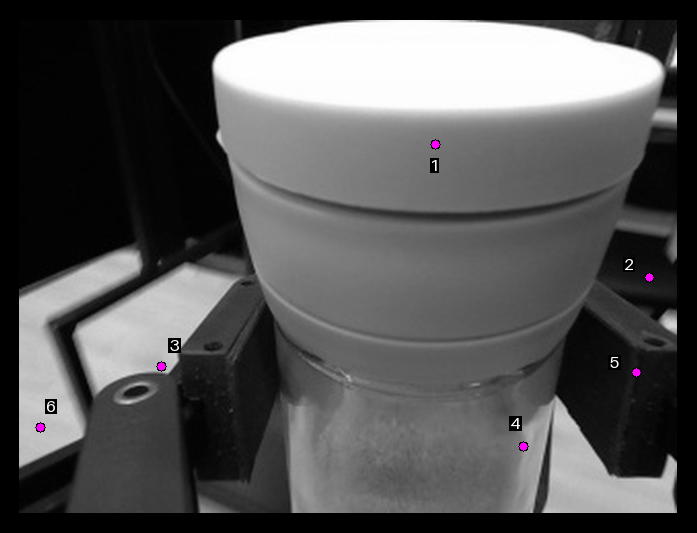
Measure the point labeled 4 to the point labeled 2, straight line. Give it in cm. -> approx. 116.7 cm
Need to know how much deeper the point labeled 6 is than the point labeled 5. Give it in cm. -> approx. 24.0 cm
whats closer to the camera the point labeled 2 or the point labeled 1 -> the point labeled 1
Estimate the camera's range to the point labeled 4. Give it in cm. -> approx. 8.0 cm
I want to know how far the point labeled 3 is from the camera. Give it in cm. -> approx. 36.9 cm
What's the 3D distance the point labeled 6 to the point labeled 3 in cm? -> approx. 8.6 cm
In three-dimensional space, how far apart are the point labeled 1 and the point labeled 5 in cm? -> approx. 5.3 cm
